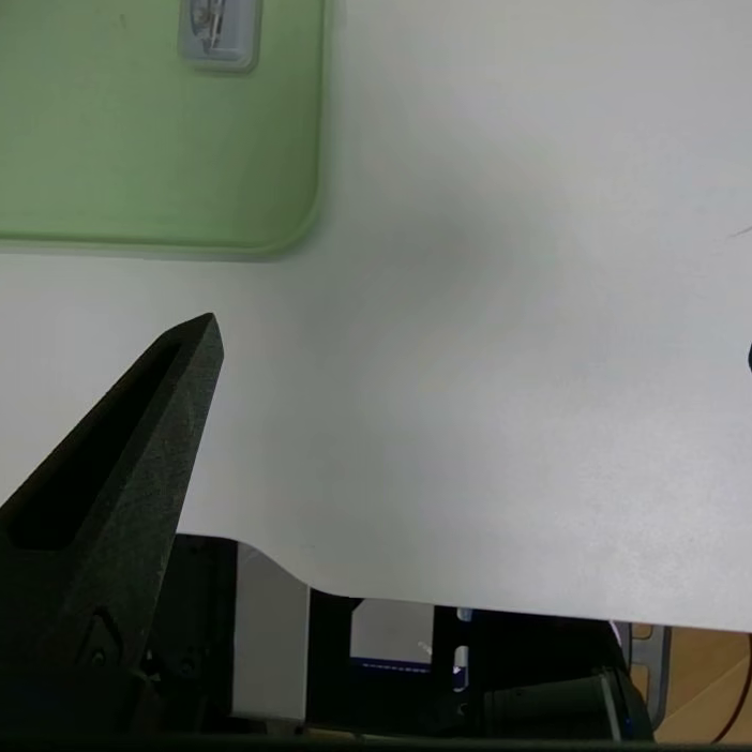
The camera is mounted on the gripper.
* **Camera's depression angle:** 79°
